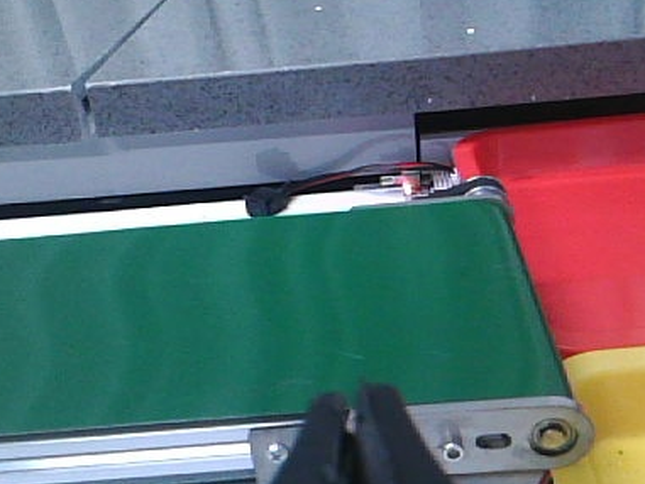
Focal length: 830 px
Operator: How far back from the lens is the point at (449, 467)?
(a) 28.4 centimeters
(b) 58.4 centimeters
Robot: (a)
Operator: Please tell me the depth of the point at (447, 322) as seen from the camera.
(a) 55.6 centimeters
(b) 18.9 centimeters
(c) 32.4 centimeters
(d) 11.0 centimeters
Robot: (c)
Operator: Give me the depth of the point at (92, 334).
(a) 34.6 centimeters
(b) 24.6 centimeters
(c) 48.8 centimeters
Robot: (a)
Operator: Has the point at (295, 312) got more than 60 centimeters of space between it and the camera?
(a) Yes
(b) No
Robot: (b)
